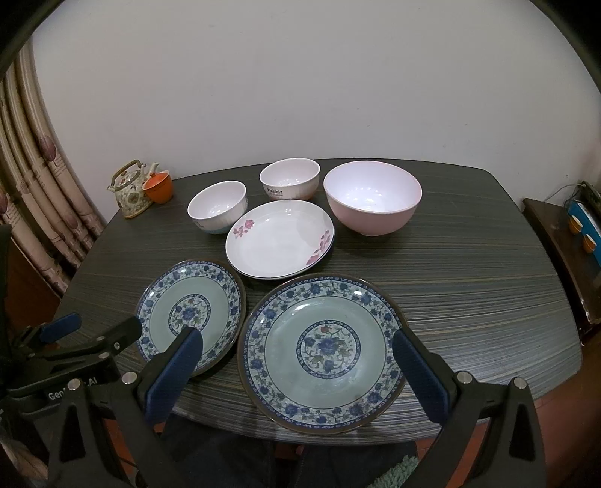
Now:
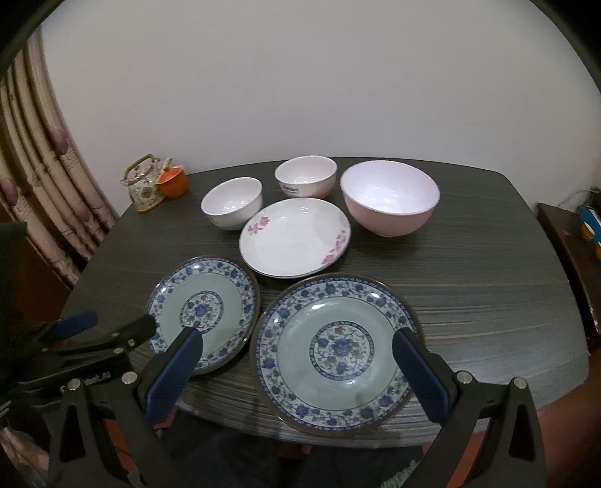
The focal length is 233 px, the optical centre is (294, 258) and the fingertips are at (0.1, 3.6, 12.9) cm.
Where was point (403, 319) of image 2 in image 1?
[389, 316]
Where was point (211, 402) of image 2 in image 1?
[202, 404]
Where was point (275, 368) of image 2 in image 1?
[263, 368]
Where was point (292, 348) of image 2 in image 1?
[279, 348]
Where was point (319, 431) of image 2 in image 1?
[309, 429]
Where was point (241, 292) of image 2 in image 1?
[227, 294]
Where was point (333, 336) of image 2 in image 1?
[319, 335]
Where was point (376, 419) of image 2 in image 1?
[365, 416]
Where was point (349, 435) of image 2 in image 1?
[339, 433]
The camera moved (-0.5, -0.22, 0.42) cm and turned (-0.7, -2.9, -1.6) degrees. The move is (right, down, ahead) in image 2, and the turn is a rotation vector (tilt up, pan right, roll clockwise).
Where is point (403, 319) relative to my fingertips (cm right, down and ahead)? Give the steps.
Match in image 1: (389, 316)
Lens distortion: too large to triangulate
Estimated depth: about 24.6 cm
Right of the camera: about 12.9 cm
Down from the camera: about 7.3 cm
Offset = (right, down, depth) - fingertips = (12.9, 7.3, 24.6) - (0.1, 3.6, 12.9) = (12.8, 3.7, 11.7) cm
Is that point where the fingertips would close? no
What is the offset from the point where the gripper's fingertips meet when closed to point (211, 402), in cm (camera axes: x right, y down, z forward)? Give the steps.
Match in image 1: (202, 404)
Lens distortion: too large to triangulate
Estimated depth: about 22.9 cm
Right of the camera: about -10.1 cm
Down from the camera: about 17.5 cm
Offset = (right, down, depth) - fingertips = (-10.1, 17.5, 22.9) - (0.1, 3.6, 12.9) = (-10.2, 13.9, 10.0) cm
Is that point where the fingertips would close? no
